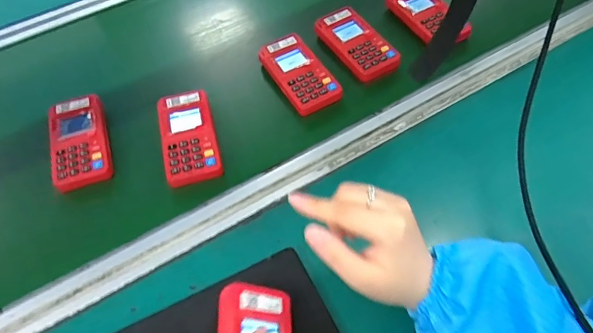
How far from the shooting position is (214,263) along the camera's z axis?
441 mm

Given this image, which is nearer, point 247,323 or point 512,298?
point 512,298

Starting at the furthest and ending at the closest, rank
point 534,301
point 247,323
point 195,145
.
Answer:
point 195,145, point 247,323, point 534,301

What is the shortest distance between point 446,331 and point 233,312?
0.16 m

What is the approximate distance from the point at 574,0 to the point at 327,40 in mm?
523

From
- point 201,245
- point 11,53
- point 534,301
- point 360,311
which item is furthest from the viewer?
point 11,53

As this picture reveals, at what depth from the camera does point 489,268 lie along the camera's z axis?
32.0 centimetres

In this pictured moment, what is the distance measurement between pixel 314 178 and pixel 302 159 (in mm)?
32

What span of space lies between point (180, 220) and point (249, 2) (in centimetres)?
173.2

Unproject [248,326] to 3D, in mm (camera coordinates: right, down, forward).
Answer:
(-39, 128, 352)

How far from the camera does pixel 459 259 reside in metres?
0.33

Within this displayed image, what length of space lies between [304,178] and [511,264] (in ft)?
0.76

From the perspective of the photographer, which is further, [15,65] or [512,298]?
[15,65]

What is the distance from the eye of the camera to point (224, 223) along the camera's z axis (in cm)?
46.1

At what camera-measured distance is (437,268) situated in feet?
1.10

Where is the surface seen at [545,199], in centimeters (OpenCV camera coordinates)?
(43.4, 5.8, 77.0)

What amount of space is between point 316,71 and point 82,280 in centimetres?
35.2

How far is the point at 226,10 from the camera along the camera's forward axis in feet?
6.57

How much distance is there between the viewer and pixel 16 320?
413 millimetres

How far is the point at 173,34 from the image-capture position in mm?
1854

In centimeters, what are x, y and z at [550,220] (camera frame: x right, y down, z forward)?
(44.9, 9.5, 78.0)

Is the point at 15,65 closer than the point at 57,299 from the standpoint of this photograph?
No

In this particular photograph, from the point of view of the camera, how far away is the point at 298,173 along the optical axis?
49.3 centimetres
